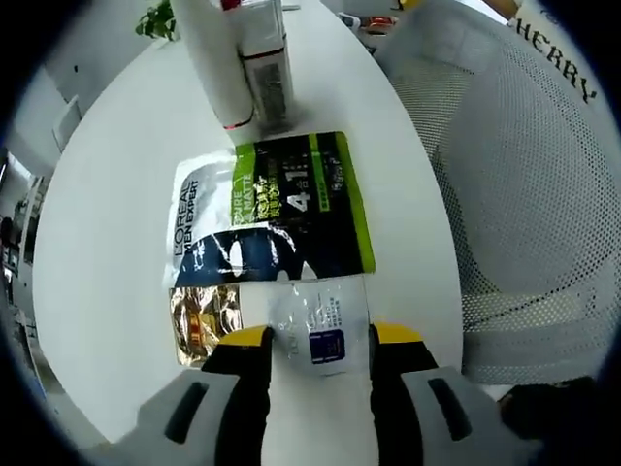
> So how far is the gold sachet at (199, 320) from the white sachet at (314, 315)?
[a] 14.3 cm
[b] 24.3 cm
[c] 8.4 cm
c
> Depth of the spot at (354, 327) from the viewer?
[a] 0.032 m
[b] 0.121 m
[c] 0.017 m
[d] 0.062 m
b
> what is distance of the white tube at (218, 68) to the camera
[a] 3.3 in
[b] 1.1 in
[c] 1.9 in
a
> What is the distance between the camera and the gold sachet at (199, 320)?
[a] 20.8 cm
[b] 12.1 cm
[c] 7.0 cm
b
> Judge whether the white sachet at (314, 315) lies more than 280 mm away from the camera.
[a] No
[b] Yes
a
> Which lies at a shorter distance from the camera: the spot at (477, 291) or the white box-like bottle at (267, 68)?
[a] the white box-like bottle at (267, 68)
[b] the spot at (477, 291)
a
